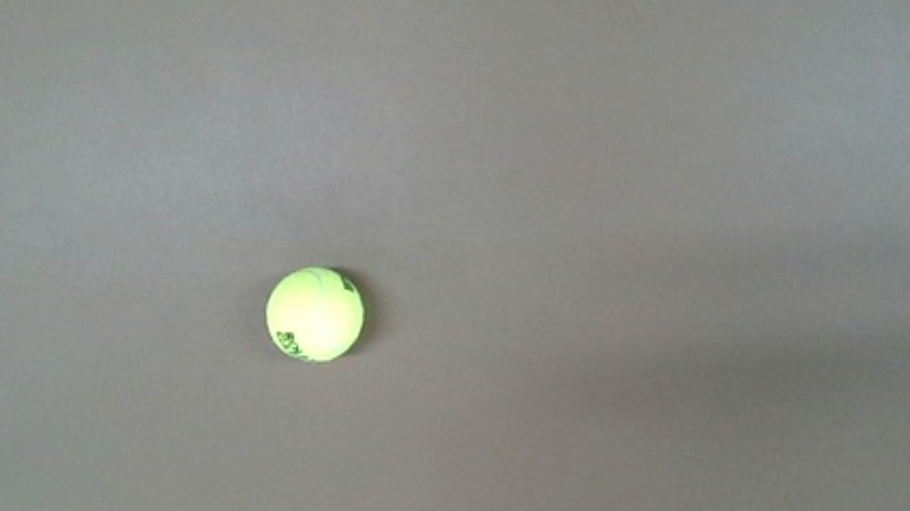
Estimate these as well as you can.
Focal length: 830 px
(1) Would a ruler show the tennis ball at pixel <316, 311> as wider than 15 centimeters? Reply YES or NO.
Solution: NO
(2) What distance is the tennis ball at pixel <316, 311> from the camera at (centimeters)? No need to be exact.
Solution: Looks like 57 centimeters.
